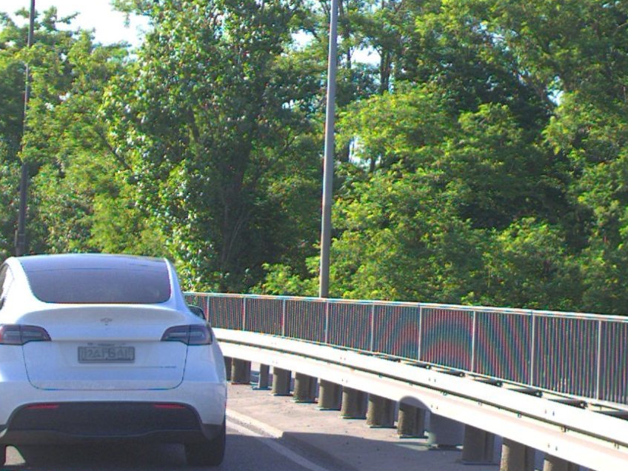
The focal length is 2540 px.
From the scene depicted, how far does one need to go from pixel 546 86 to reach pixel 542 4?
22.2ft

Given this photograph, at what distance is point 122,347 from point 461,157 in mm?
22442

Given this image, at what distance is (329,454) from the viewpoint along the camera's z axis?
66.9 ft

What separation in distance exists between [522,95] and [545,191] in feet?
5.88

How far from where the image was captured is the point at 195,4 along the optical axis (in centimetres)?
4788

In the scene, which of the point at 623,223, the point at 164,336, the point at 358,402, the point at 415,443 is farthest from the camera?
the point at 623,223

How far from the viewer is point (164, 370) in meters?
18.1

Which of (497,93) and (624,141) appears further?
(497,93)

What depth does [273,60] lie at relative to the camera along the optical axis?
155ft

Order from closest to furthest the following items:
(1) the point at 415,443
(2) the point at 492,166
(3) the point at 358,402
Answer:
(1) the point at 415,443, (3) the point at 358,402, (2) the point at 492,166

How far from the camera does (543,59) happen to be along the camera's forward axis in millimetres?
40105

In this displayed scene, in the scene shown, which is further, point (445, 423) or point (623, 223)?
point (623, 223)

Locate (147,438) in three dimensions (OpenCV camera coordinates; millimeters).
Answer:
(-1180, 1430, 18008)

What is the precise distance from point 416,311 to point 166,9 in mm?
18512

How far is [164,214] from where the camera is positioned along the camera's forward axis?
5501 cm

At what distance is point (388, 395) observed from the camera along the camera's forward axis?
23.7m

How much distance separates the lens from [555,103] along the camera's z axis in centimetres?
4569

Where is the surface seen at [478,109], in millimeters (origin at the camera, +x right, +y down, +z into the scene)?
(2898, -2192, 44682)

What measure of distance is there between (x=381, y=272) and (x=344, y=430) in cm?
1518

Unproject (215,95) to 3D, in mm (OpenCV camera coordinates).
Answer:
(-1749, -2482, 45418)

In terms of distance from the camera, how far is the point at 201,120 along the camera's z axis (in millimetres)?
46590

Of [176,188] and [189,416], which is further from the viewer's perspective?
[176,188]

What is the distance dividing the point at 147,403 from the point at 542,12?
22.9 m
